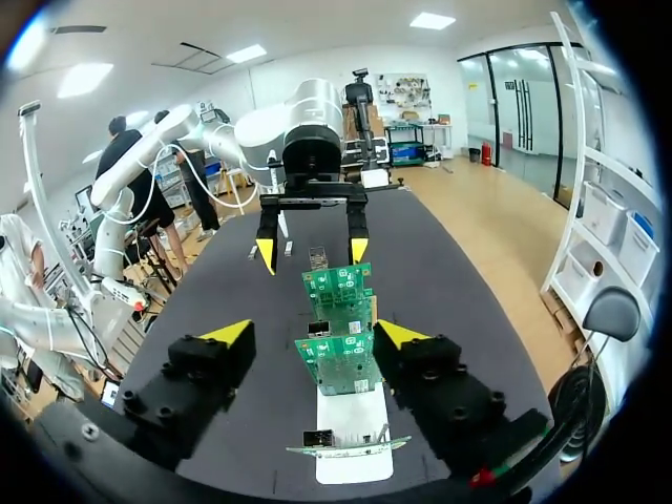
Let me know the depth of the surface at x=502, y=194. about 2.05 m
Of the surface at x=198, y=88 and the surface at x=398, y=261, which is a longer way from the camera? the surface at x=198, y=88
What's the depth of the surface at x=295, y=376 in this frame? about 0.26 m
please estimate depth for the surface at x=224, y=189 about 3.50 m
